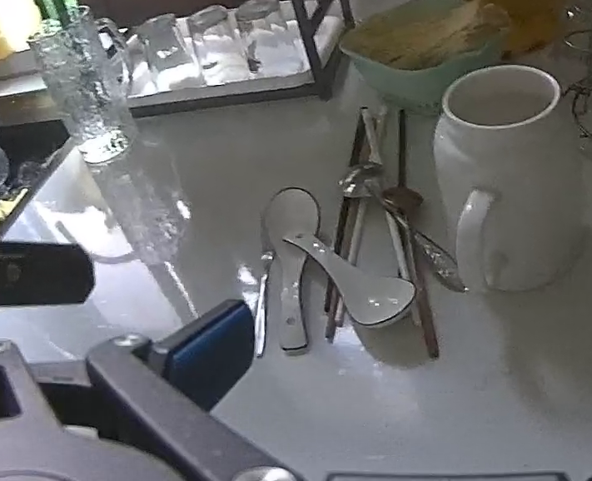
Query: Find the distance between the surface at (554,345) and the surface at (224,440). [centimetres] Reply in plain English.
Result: The Euclidean distance from the surface at (554,345) to the surface at (224,440) measures 31.6 cm.
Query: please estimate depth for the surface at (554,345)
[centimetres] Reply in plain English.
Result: From the lens, the surface at (554,345) is about 34.0 cm away.
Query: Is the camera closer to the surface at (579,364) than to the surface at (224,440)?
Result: No
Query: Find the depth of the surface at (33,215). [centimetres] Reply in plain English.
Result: Along the camera's viewing axis, the surface at (33,215) is 63.1 cm out.
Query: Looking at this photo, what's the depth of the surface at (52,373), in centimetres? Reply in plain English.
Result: The camera sees the surface at (52,373) at a depth of 9.0 cm.
